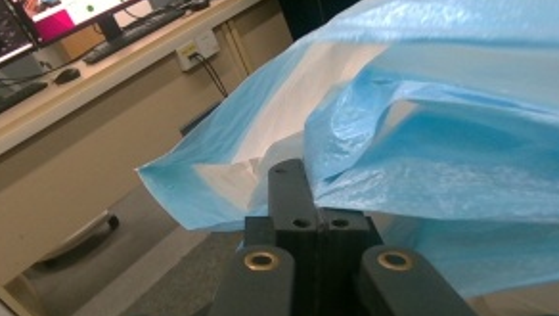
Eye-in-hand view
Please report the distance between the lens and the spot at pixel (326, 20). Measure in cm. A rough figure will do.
146 cm from the camera.
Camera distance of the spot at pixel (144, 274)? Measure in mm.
Somewhere near 1554 mm.
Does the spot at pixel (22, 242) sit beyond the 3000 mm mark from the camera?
no
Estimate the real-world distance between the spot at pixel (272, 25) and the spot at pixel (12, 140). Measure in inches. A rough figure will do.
They're about 42 in apart.
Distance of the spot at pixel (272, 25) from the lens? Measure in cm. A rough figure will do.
174 cm, roughly.
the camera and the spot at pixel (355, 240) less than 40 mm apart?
no
